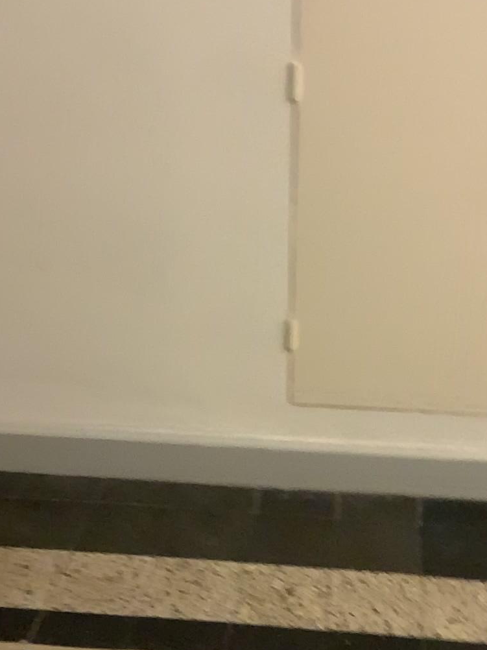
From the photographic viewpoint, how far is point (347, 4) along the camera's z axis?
7.14 feet

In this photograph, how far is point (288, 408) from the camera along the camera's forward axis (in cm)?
257

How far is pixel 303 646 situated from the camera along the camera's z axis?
212cm

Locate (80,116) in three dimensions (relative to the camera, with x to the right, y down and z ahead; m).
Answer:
(-0.37, -0.47, 2.37)

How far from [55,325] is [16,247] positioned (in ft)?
0.70

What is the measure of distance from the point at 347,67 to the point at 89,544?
48.3 inches

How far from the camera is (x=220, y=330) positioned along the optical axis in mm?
2527

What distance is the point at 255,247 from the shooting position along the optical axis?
2.43 m

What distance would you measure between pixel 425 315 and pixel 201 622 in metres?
0.86

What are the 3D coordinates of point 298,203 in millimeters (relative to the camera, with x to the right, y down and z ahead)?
(126, -276, 2367)

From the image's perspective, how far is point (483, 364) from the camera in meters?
2.44

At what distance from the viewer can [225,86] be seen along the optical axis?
2.29 m

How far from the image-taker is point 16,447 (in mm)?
2728

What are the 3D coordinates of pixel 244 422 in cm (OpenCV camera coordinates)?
(0, 24, 261)

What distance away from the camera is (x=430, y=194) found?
230 centimetres
